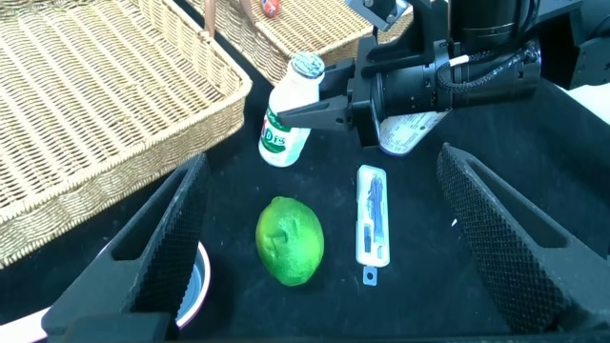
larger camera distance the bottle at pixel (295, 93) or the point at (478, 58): The bottle at pixel (295, 93).
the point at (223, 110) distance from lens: 33.1 cm.
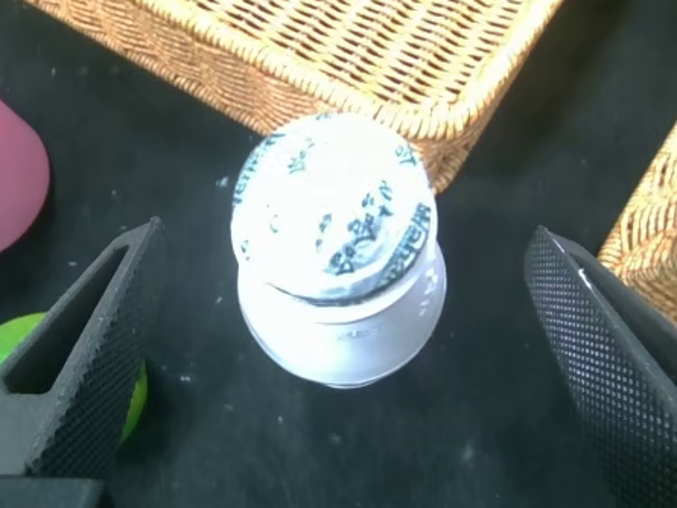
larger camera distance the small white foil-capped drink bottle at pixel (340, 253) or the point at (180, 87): The point at (180, 87).
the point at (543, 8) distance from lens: 17.1 cm.
